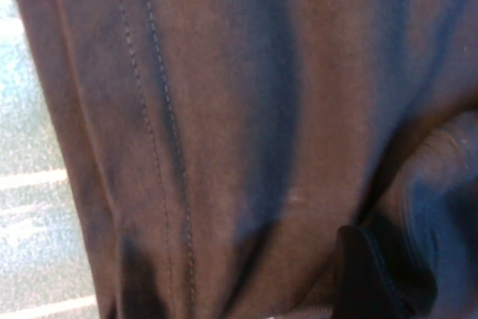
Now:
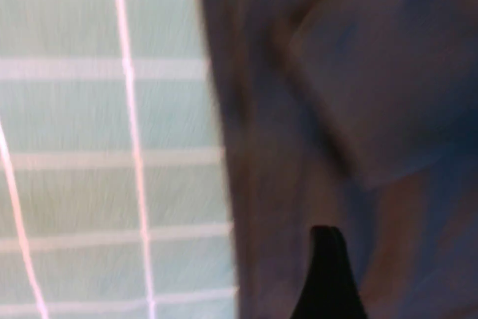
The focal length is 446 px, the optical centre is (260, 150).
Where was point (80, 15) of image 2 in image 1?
out of view
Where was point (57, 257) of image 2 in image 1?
out of view
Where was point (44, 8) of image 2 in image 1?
out of view
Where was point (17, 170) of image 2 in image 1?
out of view
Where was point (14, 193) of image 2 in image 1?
out of view
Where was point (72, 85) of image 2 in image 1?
out of view
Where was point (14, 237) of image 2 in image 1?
out of view
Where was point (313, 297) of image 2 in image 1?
on the gripper
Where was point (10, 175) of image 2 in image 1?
out of view
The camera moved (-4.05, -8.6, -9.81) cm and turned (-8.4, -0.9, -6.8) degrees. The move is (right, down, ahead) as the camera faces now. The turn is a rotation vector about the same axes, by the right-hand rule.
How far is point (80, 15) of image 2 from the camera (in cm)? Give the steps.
Same point in image 1: out of view, so can't triangulate
Estimated depth ≈ 14.4 cm
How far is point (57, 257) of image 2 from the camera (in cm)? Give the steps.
Same point in image 1: out of view, so can't triangulate
Estimated depth ≈ 18.8 cm
